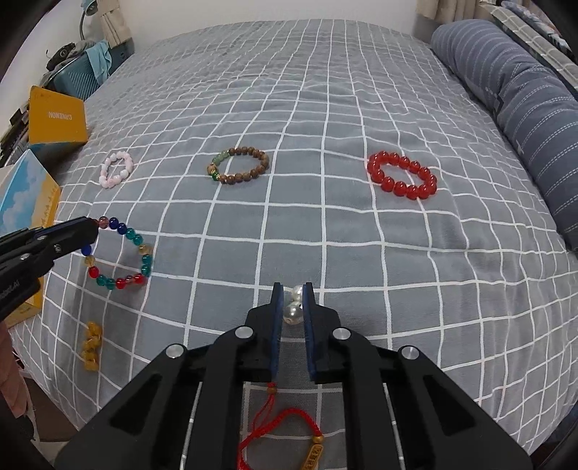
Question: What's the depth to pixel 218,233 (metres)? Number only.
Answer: 0.179

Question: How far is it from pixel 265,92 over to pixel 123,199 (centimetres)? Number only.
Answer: 28.4

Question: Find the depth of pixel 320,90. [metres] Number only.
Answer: 0.330

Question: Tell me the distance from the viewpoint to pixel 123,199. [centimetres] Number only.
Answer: 20.3

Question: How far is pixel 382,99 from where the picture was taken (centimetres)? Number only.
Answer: 32.2

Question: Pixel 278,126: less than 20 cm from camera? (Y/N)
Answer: N

